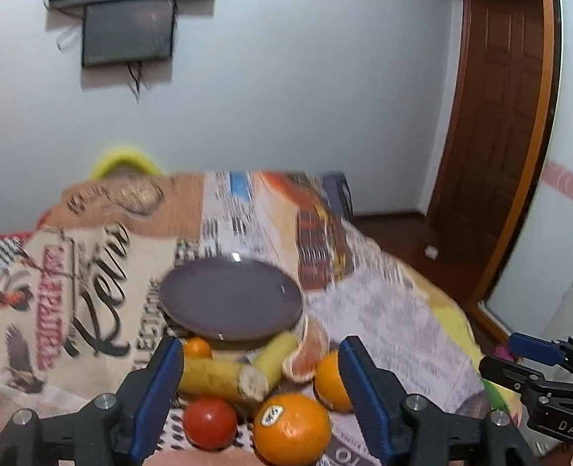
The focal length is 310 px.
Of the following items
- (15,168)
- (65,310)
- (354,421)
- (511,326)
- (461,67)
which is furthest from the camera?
(461,67)

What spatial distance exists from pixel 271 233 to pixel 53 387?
443mm

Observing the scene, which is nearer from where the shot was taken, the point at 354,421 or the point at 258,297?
the point at 354,421

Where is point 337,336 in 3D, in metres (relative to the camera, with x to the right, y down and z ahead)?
(0.067, 0.132, 0.374)

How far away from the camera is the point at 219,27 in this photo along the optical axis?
1.145 metres

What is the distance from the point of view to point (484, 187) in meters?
1.771

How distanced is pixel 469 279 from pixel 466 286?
0.328 feet

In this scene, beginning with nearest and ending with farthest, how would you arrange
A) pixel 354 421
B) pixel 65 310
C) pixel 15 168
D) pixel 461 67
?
pixel 354 421 → pixel 65 310 → pixel 15 168 → pixel 461 67

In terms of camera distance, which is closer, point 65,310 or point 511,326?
point 65,310

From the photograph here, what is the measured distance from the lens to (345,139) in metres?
1.733

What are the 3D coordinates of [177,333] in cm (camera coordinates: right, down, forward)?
(-13.1, 11.9, 33.5)

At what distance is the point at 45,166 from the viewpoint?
1.046 metres

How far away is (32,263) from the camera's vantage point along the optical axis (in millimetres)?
353

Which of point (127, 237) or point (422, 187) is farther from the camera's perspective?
point (422, 187)

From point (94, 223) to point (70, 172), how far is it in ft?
3.059

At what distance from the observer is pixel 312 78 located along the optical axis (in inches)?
57.62

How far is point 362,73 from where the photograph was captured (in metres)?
1.573

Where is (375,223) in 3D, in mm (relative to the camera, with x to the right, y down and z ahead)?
(650, -80, 2169)

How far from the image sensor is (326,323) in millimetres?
392

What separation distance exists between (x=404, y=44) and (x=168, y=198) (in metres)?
1.811

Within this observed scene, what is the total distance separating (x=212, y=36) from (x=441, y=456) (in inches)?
59.18

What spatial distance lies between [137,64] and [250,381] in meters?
1.344

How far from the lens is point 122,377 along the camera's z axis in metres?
0.262
